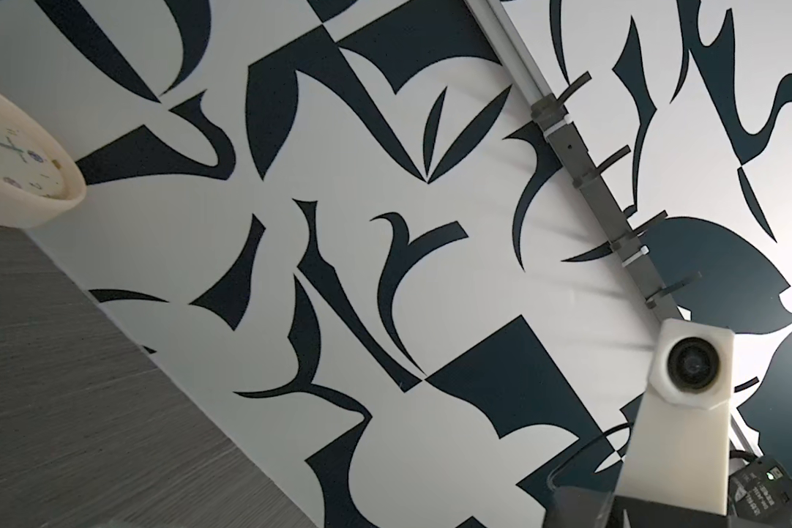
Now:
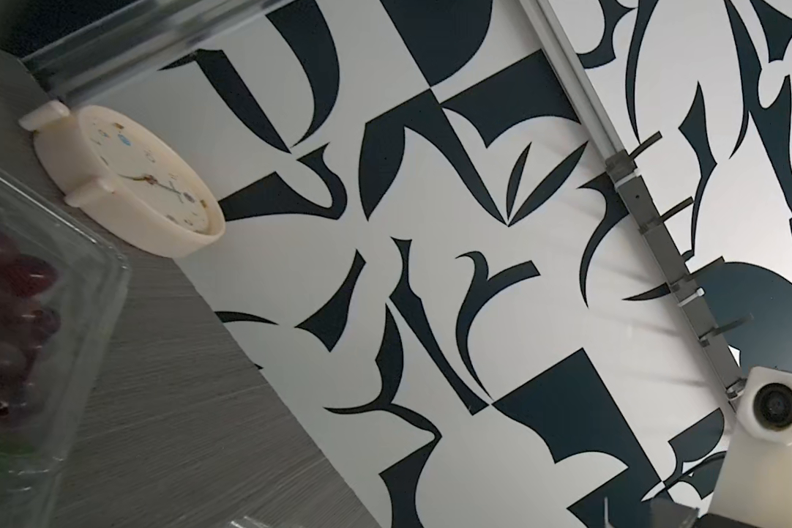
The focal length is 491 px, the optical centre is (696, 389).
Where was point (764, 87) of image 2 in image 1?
[704, 22]
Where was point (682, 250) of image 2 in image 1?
[623, 205]
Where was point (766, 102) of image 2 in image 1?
[707, 40]
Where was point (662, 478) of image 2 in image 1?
[616, 448]
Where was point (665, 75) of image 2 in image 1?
[594, 8]
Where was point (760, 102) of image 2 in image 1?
[701, 39]
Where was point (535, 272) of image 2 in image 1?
[462, 233]
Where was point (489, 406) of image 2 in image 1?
[422, 381]
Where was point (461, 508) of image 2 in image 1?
[401, 491]
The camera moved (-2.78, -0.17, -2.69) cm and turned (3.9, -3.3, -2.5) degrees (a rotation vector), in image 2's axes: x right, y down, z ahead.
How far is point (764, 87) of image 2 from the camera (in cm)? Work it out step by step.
In image 1: (704, 22)
Lens distortion: small, but non-square pixels can throw off triangulation
Depth by eye ≈ 65.1 cm
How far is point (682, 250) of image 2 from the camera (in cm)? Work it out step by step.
In image 1: (623, 205)
Lens distortion: small, but non-square pixels can throw off triangulation
Depth by eye ≈ 65.8 cm
